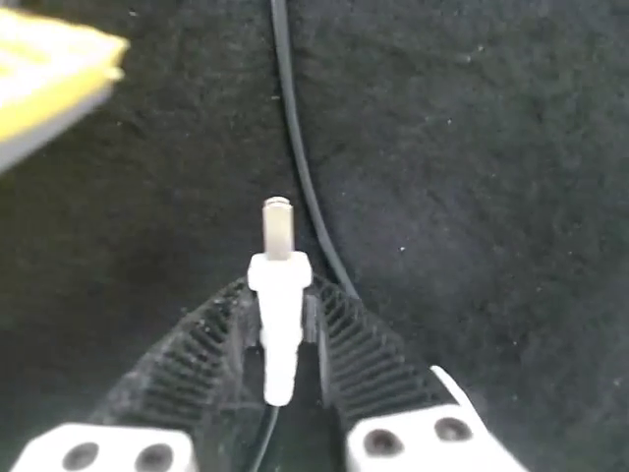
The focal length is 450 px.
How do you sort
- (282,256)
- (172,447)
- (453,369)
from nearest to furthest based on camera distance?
(172,447), (282,256), (453,369)

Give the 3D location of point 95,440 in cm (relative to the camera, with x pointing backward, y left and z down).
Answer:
(-7.2, 3.4, 3.4)

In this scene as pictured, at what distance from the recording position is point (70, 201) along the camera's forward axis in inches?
4.54

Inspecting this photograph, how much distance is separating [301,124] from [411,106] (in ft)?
0.10

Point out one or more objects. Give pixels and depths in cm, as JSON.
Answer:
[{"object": "white two-prong plug", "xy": [277, 325], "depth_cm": 11.3}]

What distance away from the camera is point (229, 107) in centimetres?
11.5

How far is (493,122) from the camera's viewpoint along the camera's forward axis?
0.12 meters

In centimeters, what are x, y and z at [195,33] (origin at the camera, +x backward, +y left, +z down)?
(-11.1, 2.8, -4.8)

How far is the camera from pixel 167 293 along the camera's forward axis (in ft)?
0.40

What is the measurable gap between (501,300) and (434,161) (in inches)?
1.80

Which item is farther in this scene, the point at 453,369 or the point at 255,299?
the point at 453,369

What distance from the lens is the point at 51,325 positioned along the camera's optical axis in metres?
0.12

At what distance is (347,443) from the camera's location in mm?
73

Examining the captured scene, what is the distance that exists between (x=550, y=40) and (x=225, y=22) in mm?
85

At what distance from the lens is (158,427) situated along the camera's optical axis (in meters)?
0.08

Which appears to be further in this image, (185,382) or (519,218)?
(519,218)

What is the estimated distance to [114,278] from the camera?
12.0 cm

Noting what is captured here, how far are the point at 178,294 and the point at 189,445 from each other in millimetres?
56
